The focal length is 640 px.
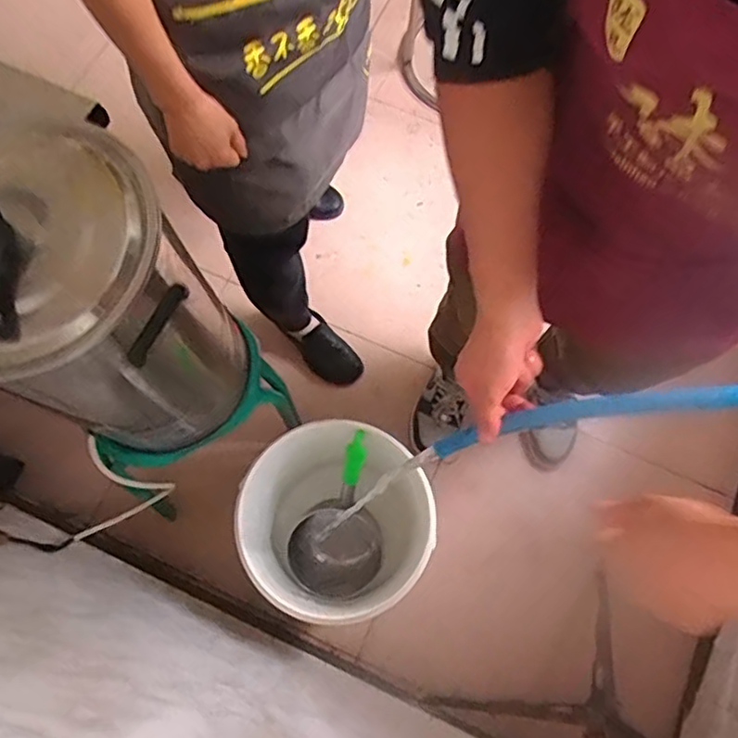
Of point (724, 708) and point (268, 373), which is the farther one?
point (724, 708)

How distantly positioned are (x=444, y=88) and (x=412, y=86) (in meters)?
1.172

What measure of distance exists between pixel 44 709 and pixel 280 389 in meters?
0.588

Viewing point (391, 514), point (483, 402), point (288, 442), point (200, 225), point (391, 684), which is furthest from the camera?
point (200, 225)

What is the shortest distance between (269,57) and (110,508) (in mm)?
949

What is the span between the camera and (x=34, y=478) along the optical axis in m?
1.354

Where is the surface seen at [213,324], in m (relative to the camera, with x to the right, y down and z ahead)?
(-0.192, -0.054, 0.786)

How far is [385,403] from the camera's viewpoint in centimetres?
140.6

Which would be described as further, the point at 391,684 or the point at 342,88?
the point at 391,684

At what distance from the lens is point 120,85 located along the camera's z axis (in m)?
1.534

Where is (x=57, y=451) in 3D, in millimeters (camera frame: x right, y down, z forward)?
(-684, 180, 1396)

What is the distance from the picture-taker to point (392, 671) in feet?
3.957

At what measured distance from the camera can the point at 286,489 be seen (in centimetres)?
124.9

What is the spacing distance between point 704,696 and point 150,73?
51.90 inches

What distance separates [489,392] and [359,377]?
821 millimetres

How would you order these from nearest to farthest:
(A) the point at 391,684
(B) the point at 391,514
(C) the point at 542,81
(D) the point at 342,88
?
1. (C) the point at 542,81
2. (D) the point at 342,88
3. (A) the point at 391,684
4. (B) the point at 391,514

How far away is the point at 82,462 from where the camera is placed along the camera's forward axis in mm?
1433

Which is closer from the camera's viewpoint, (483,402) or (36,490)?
(483,402)

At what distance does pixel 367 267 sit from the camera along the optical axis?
1.487 m

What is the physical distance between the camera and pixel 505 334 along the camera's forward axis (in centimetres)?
56.1

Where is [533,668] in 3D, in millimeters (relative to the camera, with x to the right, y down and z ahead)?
(316, 575, 1222)

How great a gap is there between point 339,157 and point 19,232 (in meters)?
0.569

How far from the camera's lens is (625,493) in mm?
1354
